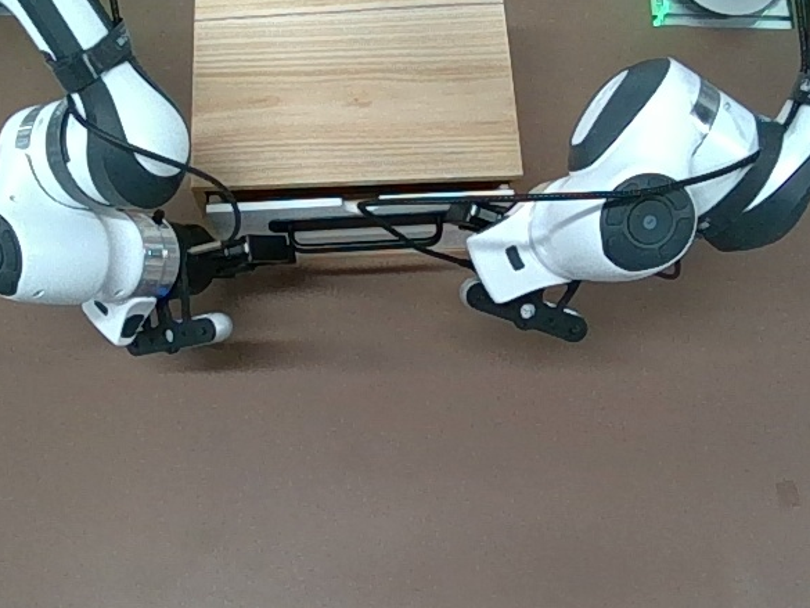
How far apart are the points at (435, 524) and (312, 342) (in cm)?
26.2
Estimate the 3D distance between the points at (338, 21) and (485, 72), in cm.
17.3
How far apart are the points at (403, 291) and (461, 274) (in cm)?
7.8
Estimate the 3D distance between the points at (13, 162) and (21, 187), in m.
0.023
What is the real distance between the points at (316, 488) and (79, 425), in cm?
29.2
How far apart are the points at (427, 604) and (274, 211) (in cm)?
46.7
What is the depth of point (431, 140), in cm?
95.8
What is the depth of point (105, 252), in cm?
78.7
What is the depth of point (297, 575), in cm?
102.1
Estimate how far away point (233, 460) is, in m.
1.062
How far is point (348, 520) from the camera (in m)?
1.039
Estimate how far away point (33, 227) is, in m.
0.734
